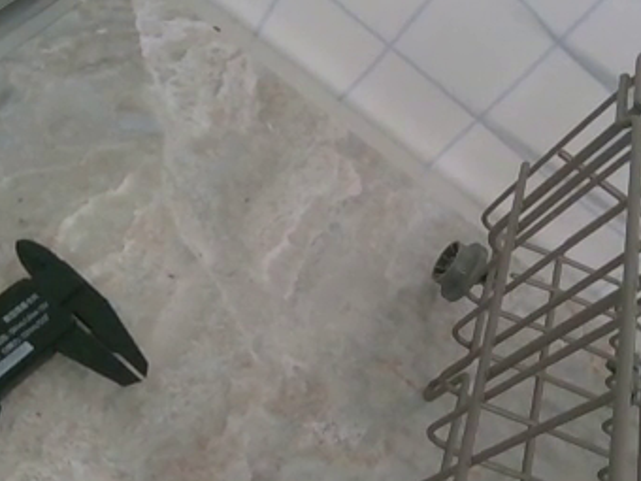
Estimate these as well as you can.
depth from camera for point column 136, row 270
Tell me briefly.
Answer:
Point column 136, row 270 appears at a camera distance of 13.7 inches.
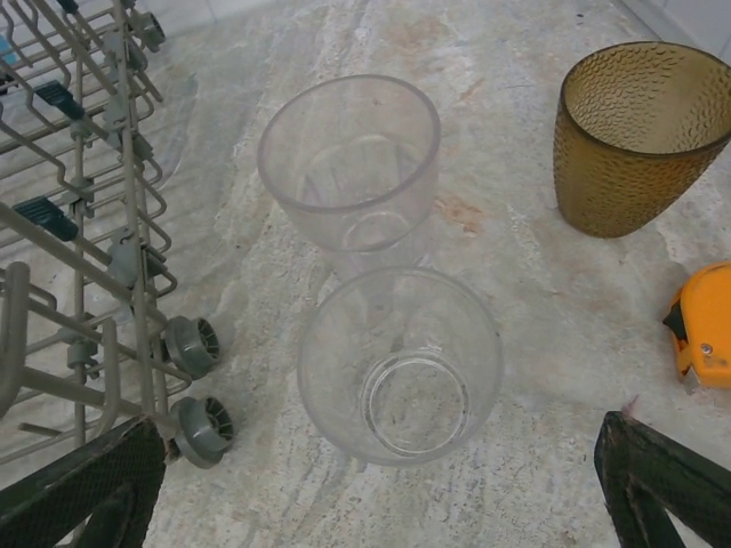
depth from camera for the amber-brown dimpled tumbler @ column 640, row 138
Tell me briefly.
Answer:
The amber-brown dimpled tumbler @ column 640, row 138 appears at a camera distance of 9.6 inches.
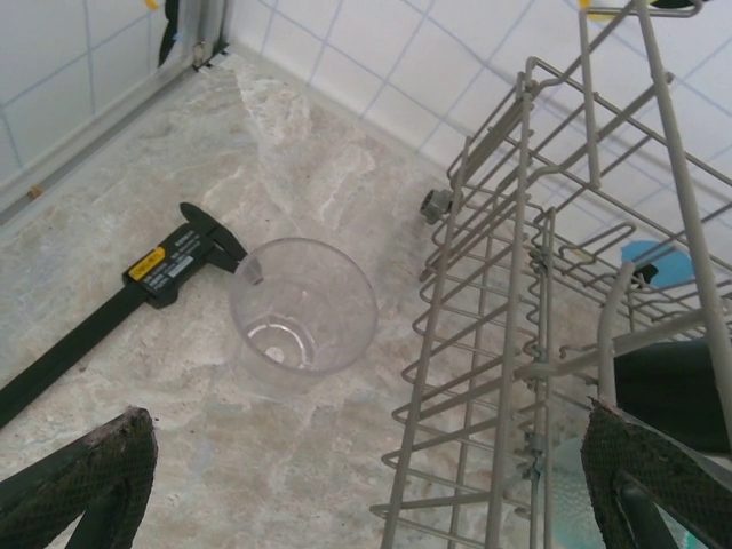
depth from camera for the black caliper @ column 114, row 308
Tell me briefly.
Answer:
The black caliper @ column 114, row 308 appears at a camera distance of 11.1 inches.
